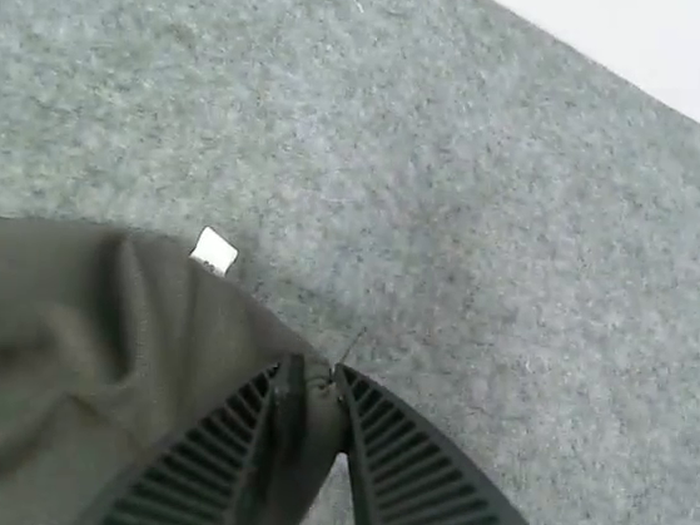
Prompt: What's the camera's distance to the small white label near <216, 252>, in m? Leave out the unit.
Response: 0.192

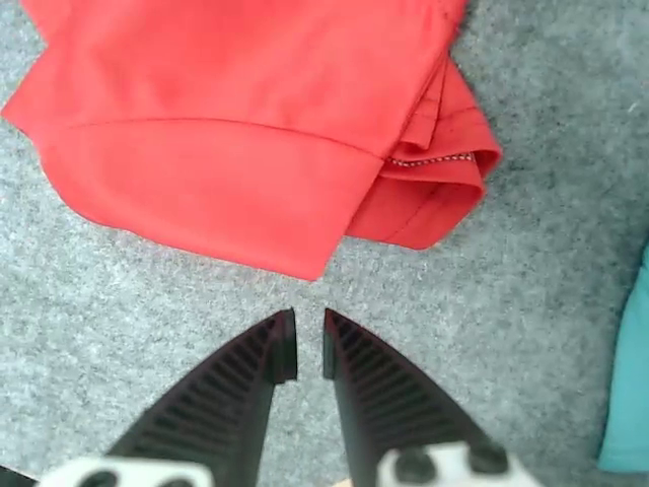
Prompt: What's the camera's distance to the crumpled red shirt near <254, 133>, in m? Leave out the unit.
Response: 0.173

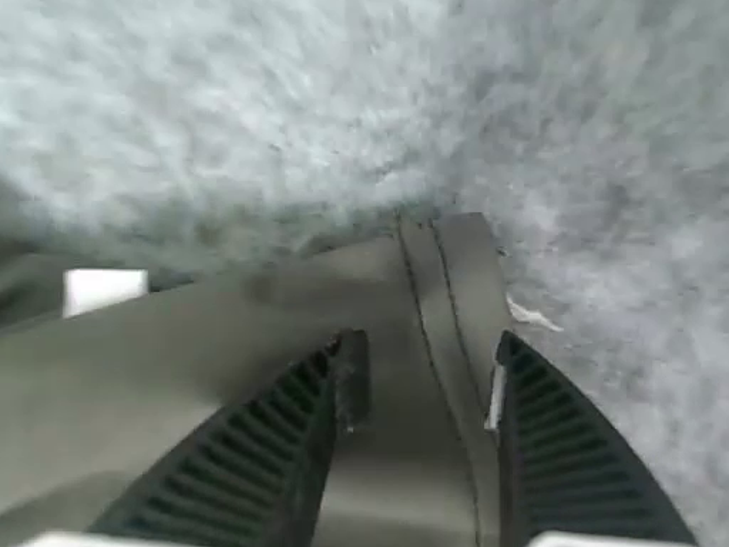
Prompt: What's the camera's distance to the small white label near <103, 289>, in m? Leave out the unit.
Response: 0.146

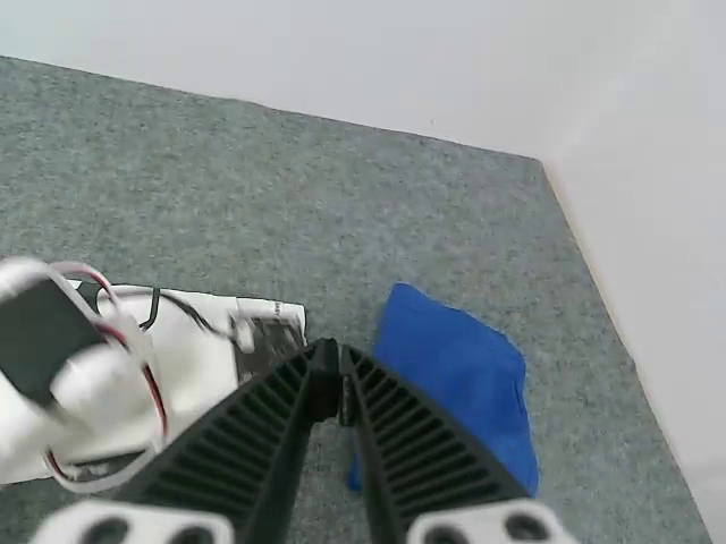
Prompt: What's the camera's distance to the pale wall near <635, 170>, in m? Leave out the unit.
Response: 0.561

